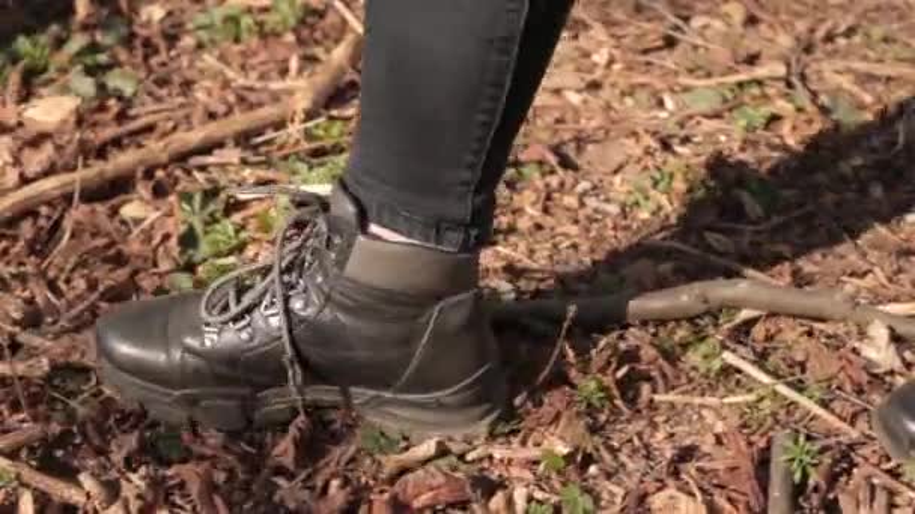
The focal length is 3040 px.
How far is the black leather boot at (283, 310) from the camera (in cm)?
203.8
